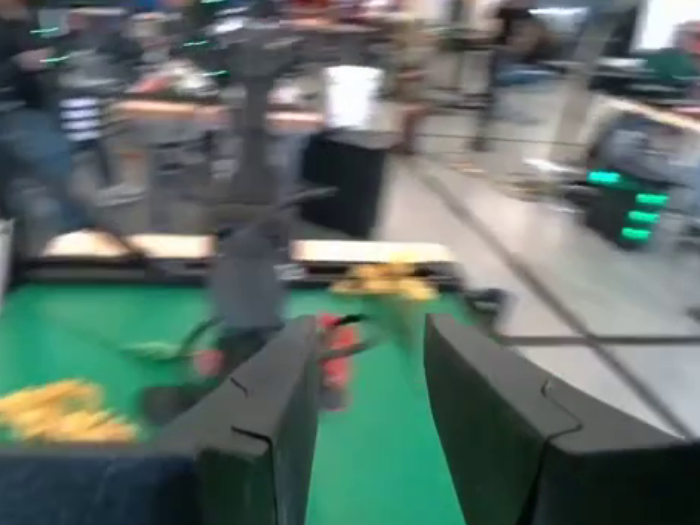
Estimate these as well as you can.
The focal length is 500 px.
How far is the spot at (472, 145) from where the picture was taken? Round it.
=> 516cm
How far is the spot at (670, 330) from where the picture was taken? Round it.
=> 253cm
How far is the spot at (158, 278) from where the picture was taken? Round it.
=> 79cm
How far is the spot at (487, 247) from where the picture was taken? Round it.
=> 314cm
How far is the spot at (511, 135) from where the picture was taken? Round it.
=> 542cm
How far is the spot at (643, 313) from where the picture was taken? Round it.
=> 265cm
